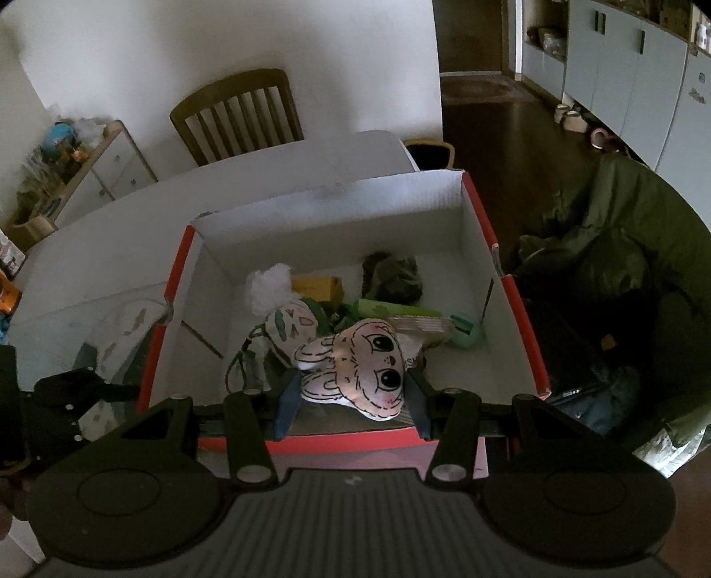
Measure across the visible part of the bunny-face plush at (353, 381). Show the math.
Physical size ~ 3.7 cm
Edges: (343, 330), (359, 411)
Size in the image = sqrt((359 - 343)**2 + (411 - 330)**2) = 83 px
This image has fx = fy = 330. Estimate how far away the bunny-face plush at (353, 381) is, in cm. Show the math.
Depth = focal length * physical size / size in the image = 330 * 3.7 / 83 = 14.7 cm
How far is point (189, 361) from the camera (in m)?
0.272
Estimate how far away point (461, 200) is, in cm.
29.5
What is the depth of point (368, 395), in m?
0.133
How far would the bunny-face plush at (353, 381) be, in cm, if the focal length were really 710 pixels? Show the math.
Depth = focal length * physical size / size in the image = 710 * 3.7 / 83 = 31.7 cm
